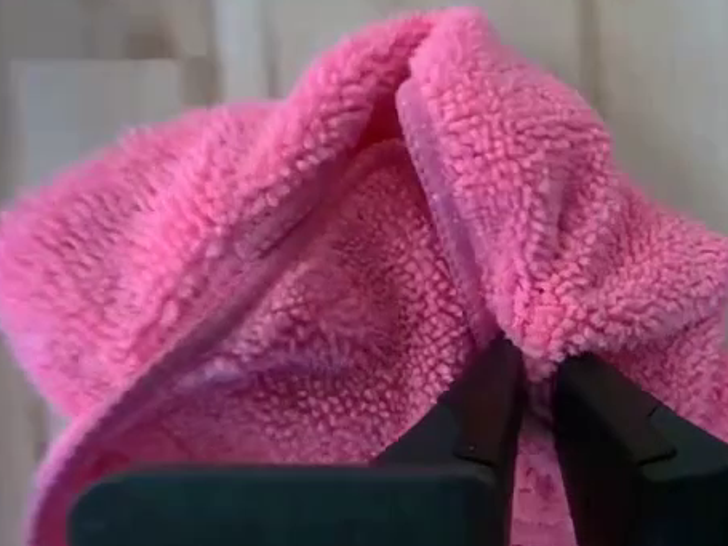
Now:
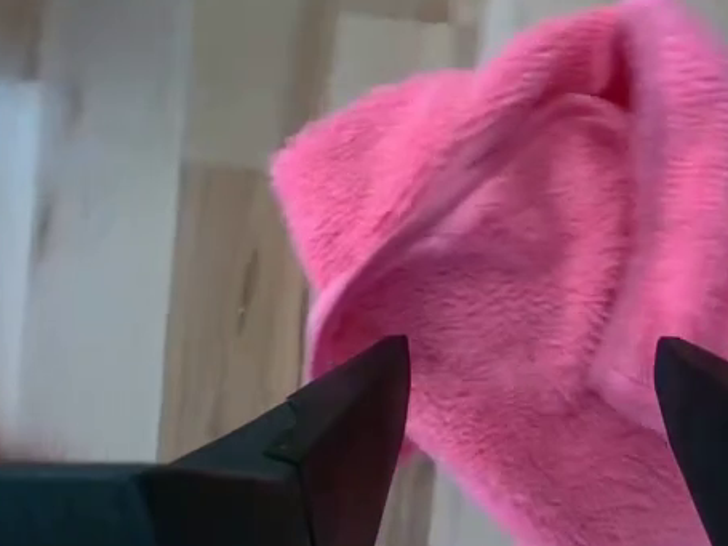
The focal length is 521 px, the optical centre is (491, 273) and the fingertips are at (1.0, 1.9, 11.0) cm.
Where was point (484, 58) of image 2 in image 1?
[229, 99]
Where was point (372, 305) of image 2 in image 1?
[142, 443]
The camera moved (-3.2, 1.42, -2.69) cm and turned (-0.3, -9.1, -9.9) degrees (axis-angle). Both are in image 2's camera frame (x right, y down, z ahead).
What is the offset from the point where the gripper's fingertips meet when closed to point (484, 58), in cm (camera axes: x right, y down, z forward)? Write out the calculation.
Match in image 1: (229, 99)
Lens distortion: small
Corrected for the turn = (229, 99) rotated by (0.3, 9.1, 9.9) degrees = (356, 73)
Disparity in x = 356 - 484 = -128 px
Pixels from centre = 356 - 491 = -135 px
Depth = (focal length * move right - pixels from centre * move ahead) / disparity = (521 * (-3.2) - (-135) * (-2.69)) / (-128) = (-1667.2 - 363.15) / (-128) = -2030.35 / (-128) = 15.9 cm
Right of the camera = (x - centre x) * depth / focal length = (484 - 491) * 15.9 / 521 = -0.2 cm
Down from the camera = (y - centre y) * depth / focal length = (58 - 273) * 15.9 / 521 = -6.6 cm
From the fingertips = (right, down, depth) - fingertips = (-0.2, -6.6, 15.9) - (1.0, 1.9, 11.0) = (-1.2, -8.5, 4.9) cm
Is that point where the fingertips would close? no
